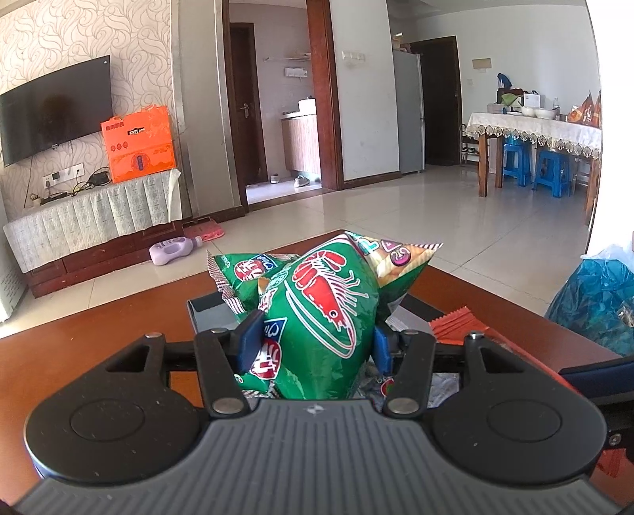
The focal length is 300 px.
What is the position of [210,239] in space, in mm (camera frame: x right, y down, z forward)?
(-657, -70, 1749)

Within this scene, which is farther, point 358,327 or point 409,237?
point 409,237

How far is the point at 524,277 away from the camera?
41.86 inches

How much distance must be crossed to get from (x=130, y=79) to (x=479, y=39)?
412.6 centimetres

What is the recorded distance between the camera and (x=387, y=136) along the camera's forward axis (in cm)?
283.7

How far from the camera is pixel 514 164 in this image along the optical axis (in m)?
2.812

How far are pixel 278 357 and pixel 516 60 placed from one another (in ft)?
14.041

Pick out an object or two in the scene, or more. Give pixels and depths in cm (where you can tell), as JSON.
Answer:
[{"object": "crinkly blue plastic bag", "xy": [594, 301]}, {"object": "yellowish bag", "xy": [400, 262], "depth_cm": 13.5}, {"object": "green shrimp chips bag", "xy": [321, 313], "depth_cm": 11.3}]

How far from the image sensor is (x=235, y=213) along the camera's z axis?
2.171 meters

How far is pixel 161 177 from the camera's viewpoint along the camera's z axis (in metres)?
1.447

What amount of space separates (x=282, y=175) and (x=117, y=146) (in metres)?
2.457

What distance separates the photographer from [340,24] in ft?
6.925

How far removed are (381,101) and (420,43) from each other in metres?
2.146

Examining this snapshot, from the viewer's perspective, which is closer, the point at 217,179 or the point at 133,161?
the point at 133,161

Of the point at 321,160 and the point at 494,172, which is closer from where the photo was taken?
the point at 321,160

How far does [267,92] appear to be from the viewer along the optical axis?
10.319 ft

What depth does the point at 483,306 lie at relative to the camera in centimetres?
27.1

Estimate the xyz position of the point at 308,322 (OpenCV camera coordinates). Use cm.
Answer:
(-0.3, 2.8, 11.3)
